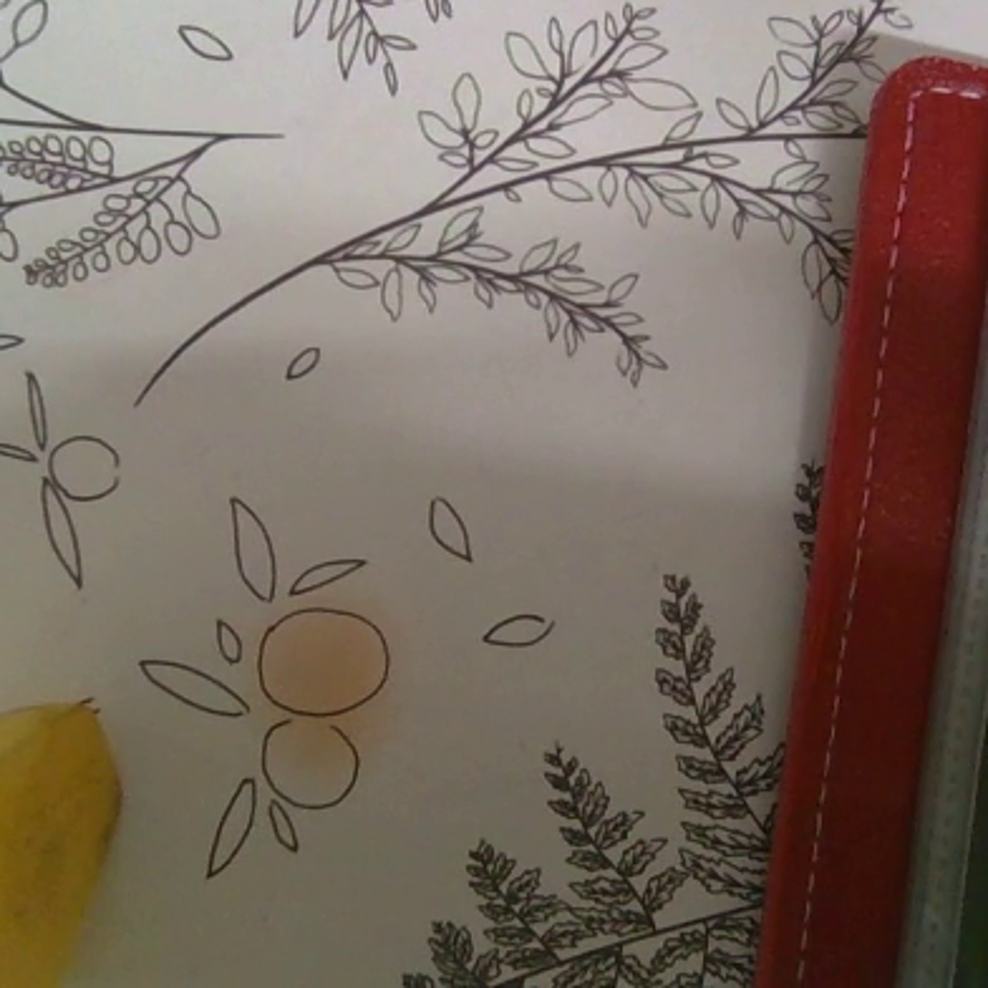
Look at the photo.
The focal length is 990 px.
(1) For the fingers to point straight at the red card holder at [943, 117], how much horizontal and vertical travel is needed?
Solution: Right: 3.4 cm, up: 5.4 cm
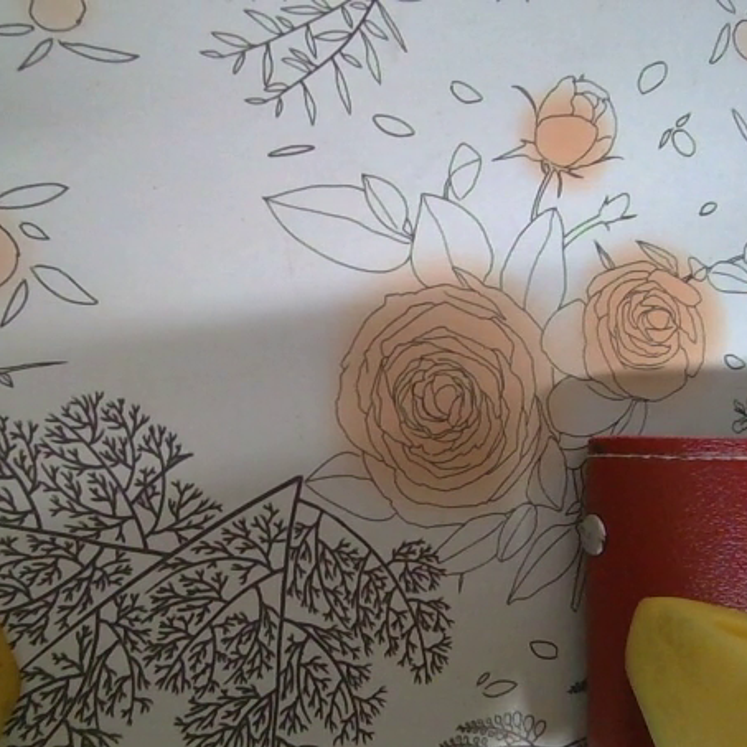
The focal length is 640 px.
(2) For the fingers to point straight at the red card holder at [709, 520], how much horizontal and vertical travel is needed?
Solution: Right: 6.1 cm, up: 1.3 cm
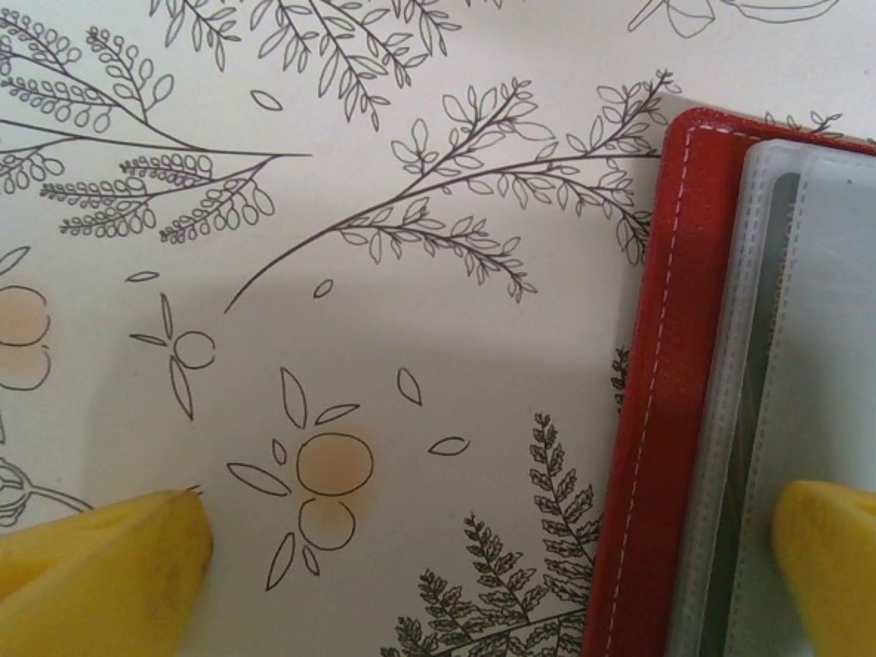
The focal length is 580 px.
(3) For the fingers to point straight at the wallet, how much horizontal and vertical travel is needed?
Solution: Right: 2.9 cm, up: 0.5 cm
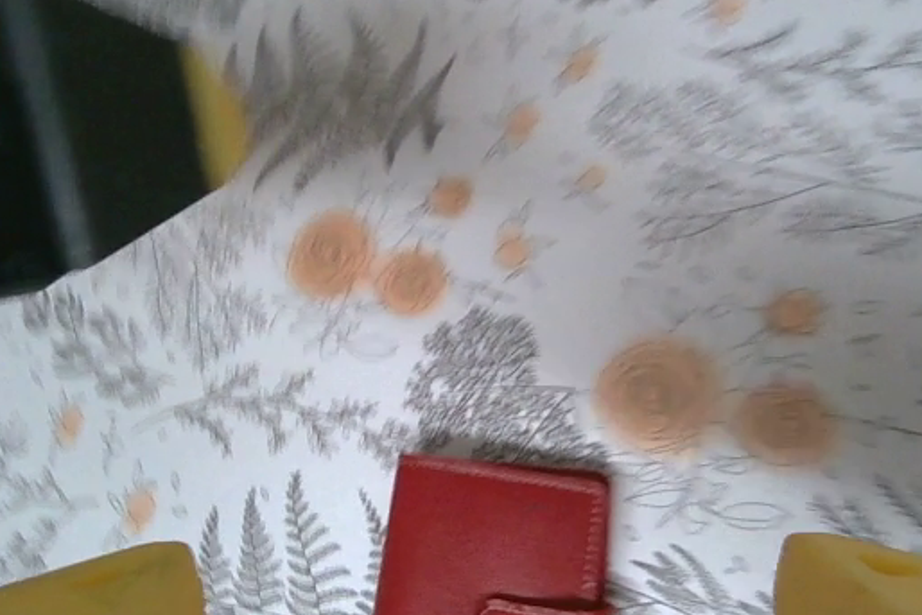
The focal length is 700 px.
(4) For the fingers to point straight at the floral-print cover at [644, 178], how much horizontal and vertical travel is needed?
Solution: Right: 6.4 cm, up: 0.1 cm
